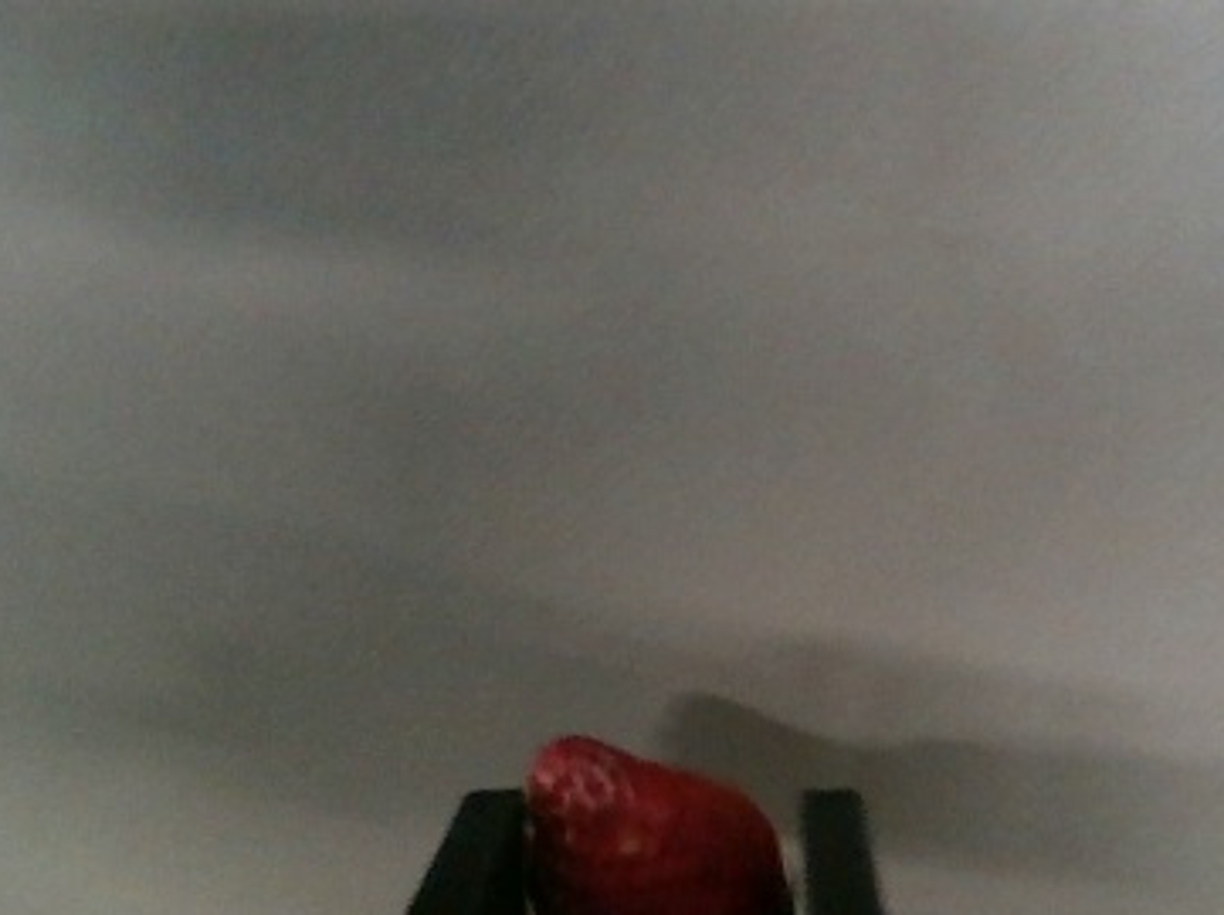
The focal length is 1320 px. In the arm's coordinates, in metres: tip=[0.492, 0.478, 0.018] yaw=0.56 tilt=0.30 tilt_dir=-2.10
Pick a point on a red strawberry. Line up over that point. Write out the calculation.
Red strawberry: pixel (659, 889)
Going straight down, the gripper lands at: (661, 862)
Gap right in the picture ~ 0.006 m
Gap up in the picture ~ 0.009 m (measured parallel to the ground, though from here the point appears below the landing spot)
Picture right, in the arm's axes = (cos(yaw), sin(yaw)) = (cos(0.56), sin(0.56)) = (0.847, 0.531)
Picture up, in the arm's axes = (-sin(yaw), cos(yaw)) = (-0.531, 0.847)
Move = gap right * picture right + gap up * picture up = 0.006 * (0.847, 0.531) + 0.009 * (-0.531, 0.847) = (0.000, 0.011) m
New position = tip + move = (0.492, 0.478) + (0.000, 0.011) = (0.492, 0.489) m
Distance to move = sqrt(0.000**2 + 0.011**2) = 0.011 m
Lined up already (within 0.02 m)? 0.011 < 0.02, so yes
